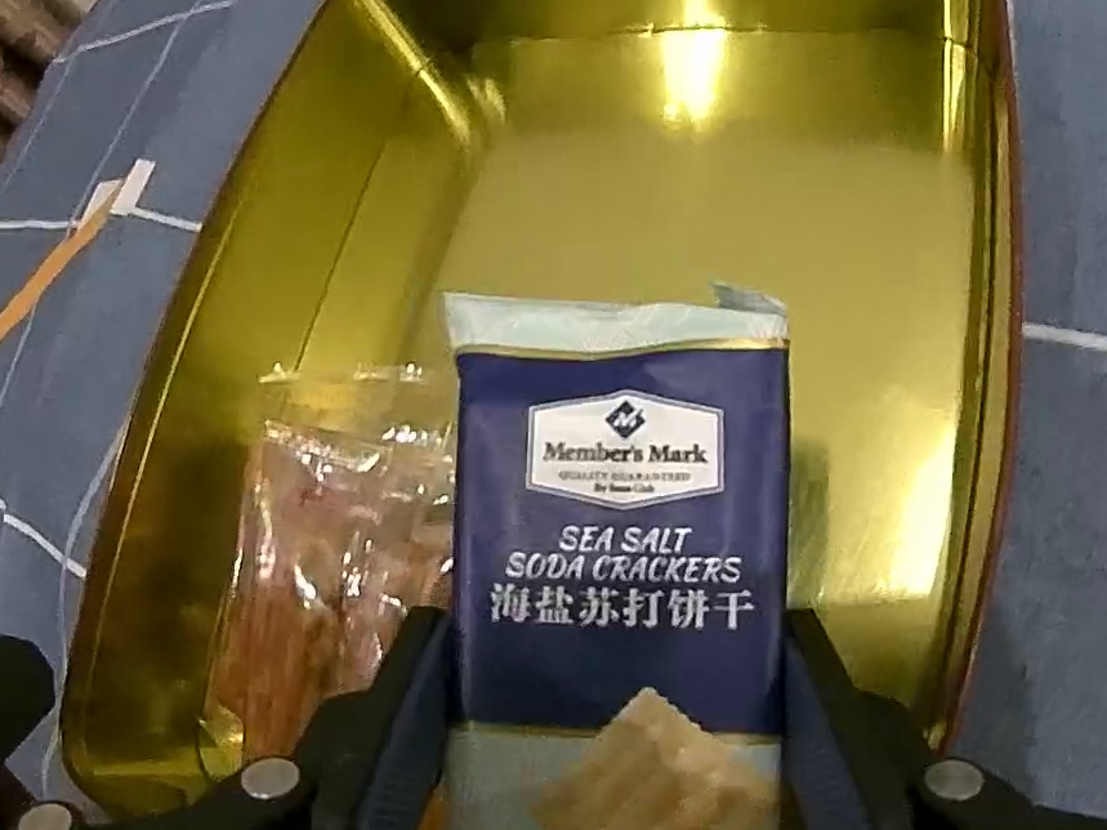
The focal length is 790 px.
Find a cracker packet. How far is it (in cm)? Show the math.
Position in the image: (619, 539)
Edge pixels: (458, 645), (780, 655)
Span in the image = √((780 − 458)² + (655 − 645)²) = 322 px
Real span ≈ 4.6 cm
Depth = focal length × real span ÷ span in the image = 790 × 4.6 ÷ 322 = 11.3 cm
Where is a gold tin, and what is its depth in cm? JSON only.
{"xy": [633, 103], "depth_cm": 20.5}
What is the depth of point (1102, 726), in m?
0.123
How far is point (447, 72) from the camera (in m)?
0.232
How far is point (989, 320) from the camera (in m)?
0.149
